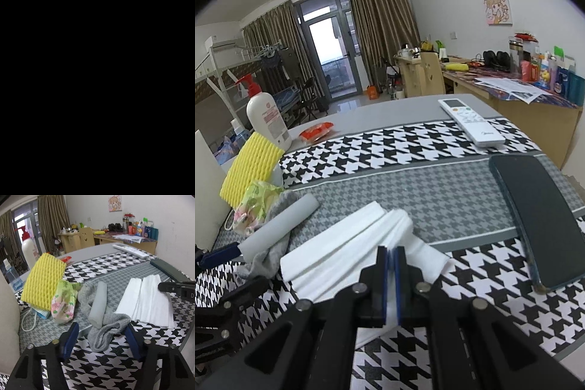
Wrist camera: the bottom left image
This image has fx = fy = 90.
Q: Is the houndstooth cloth at (100, 367) nearer to the point the photo was taken from than the tissues at (145, 299)?
A: yes
Q: how far away is the grey foam roll at (99, 303) from the houndstooth cloth at (100, 367)
A: 3.6 in
Q: How far away from the viewer does point (64, 317) sit?
A: 5.4 in
